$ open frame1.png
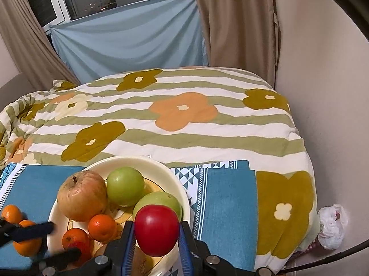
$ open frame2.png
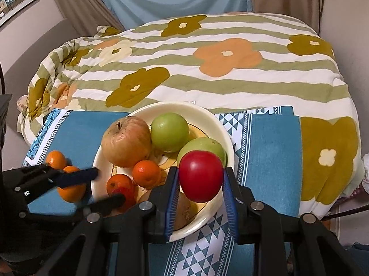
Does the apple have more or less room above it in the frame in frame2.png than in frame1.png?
less
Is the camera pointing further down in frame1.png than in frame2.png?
no
